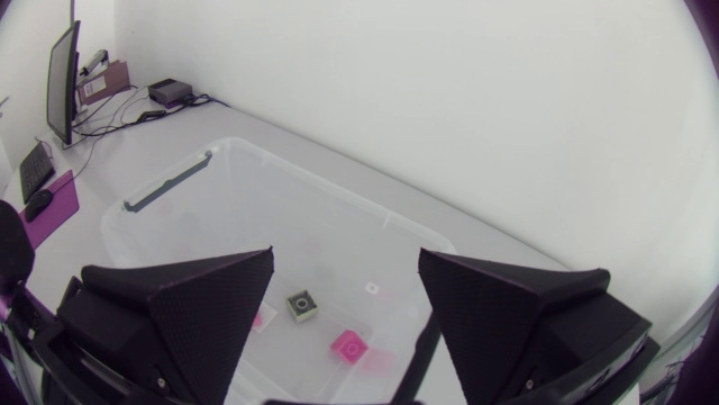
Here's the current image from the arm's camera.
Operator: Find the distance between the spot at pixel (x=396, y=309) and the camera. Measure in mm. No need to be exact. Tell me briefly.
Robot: Roughly 255 mm.
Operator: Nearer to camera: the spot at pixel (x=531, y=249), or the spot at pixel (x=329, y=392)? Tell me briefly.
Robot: Looks like the spot at pixel (x=329, y=392).
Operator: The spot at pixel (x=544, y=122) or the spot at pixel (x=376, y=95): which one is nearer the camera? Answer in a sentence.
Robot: Pretty sure it's the spot at pixel (x=544, y=122).
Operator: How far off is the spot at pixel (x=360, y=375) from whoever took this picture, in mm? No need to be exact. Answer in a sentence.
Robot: That's 248 mm.
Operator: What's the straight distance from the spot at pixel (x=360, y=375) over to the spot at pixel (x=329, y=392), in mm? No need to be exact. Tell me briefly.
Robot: Straight line: 43 mm.
